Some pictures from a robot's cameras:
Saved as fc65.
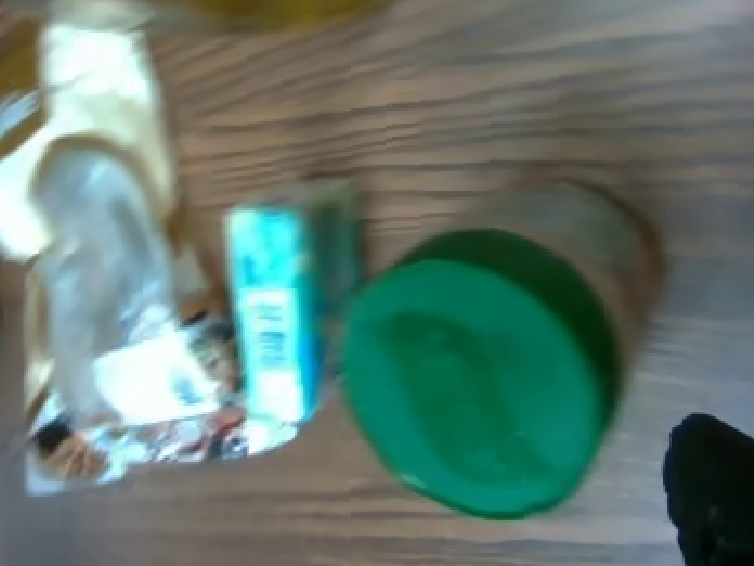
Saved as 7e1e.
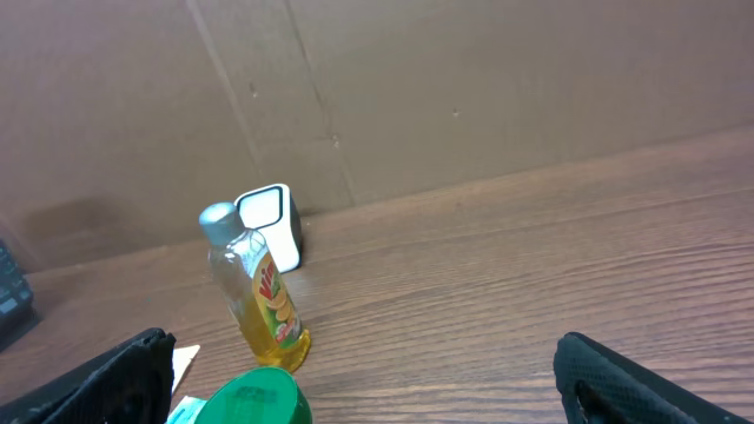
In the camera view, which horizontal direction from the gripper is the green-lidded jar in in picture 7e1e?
left

